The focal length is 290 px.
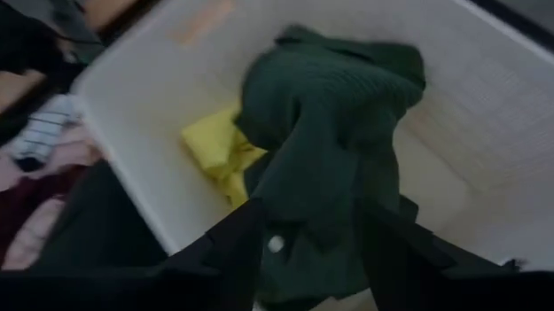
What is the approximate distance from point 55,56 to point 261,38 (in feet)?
1.217

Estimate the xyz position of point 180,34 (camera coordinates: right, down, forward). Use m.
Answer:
(-0.101, -0.127, 0.302)

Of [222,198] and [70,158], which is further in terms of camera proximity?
[70,158]

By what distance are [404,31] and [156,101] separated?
0.929 ft

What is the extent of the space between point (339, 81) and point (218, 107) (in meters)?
0.229

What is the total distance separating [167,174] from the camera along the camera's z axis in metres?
0.304

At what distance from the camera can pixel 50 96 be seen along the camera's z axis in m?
0.534

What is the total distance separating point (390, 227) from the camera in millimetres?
77

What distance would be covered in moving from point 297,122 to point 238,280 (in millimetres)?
175

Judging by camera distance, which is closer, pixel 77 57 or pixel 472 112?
pixel 472 112

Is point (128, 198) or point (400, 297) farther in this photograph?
point (128, 198)

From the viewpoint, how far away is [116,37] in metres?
0.552

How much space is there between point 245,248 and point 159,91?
0.307 m

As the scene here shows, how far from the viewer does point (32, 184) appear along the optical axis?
0.460 metres

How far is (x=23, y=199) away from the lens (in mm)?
458

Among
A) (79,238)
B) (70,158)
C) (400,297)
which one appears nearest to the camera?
(400,297)

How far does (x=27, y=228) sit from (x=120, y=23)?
0.397 meters

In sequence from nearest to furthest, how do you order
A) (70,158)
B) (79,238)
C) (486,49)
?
(486,49)
(79,238)
(70,158)

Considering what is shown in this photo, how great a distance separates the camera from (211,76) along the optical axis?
0.371 meters

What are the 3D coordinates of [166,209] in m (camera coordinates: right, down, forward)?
(-0.095, 0.046, 0.246)

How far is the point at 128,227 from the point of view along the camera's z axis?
31.5 centimetres

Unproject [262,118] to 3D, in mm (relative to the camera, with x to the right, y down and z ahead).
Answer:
(-14, -38, 292)

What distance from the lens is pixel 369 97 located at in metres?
0.243
